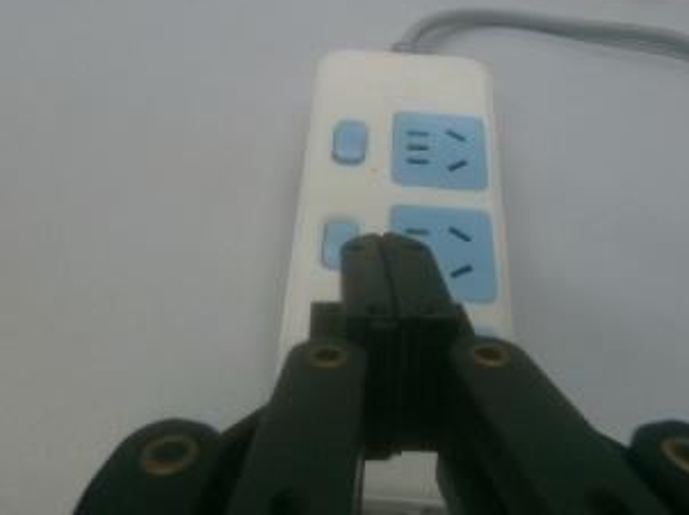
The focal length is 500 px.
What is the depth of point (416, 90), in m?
0.20
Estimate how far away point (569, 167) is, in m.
0.22
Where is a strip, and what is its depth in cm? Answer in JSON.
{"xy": [402, 76], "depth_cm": 20.3}
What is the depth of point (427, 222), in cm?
16.9
